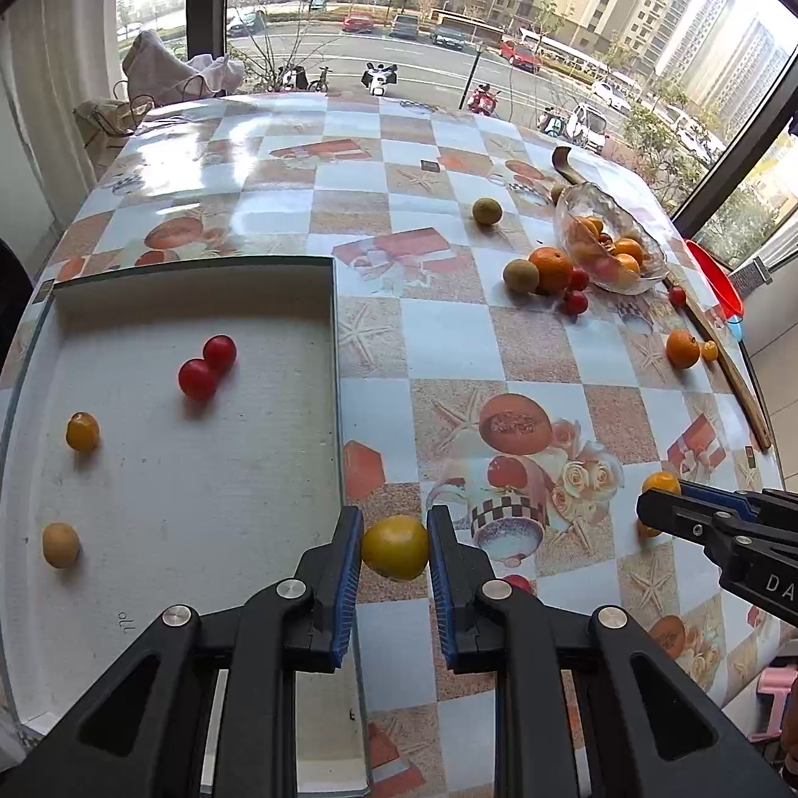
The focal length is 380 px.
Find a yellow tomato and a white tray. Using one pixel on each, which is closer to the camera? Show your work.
Yellow tomato: at (395, 548), depth ≈ 10.7 cm
White tray: at (159, 491), depth ≈ 17.3 cm
Comparison: 10.7 < 17.3
Closer: yellow tomato
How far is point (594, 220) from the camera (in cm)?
31.3
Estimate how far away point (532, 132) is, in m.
0.412
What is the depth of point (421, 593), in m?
0.185
